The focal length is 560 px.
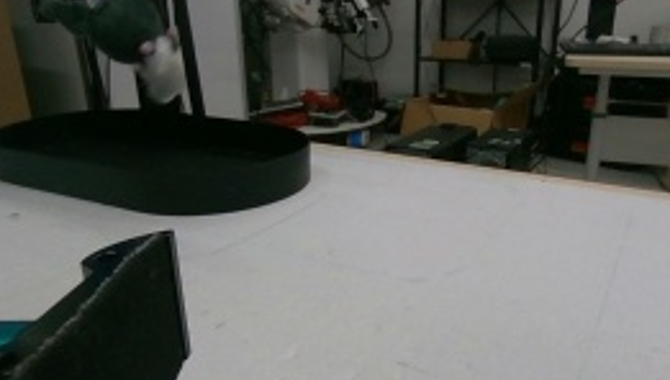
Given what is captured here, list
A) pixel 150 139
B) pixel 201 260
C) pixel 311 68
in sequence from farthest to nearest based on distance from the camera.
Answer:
pixel 311 68, pixel 150 139, pixel 201 260

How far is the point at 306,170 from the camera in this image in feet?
1.42

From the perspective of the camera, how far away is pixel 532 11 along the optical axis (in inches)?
122.24

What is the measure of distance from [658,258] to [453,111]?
243.8cm

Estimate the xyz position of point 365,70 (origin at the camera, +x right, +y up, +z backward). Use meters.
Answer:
(0.204, 0.751, -3.596)

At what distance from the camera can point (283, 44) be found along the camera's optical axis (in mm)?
3166

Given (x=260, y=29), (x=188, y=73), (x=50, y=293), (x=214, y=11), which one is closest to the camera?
(x=50, y=293)

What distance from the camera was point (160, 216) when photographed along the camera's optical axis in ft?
1.25

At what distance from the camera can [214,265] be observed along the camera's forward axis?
0.31 m

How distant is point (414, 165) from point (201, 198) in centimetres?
18.7

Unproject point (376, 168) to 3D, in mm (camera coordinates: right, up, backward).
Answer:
(36, 18, -476)

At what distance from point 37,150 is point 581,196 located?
483 mm

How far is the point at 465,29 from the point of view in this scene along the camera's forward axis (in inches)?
132.79

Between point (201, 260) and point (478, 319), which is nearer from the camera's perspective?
point (478, 319)

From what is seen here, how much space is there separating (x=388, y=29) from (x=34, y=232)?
10.744 feet

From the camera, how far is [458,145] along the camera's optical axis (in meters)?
1.79

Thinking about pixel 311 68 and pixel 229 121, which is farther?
pixel 311 68

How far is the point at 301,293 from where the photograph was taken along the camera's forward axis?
0.904 ft

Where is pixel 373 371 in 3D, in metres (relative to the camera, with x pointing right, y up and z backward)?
(0.015, -0.071, -0.215)

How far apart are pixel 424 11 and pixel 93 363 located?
3.56m

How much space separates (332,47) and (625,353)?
3459 mm

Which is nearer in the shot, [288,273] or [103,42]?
[288,273]

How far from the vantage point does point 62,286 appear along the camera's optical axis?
11.57 inches
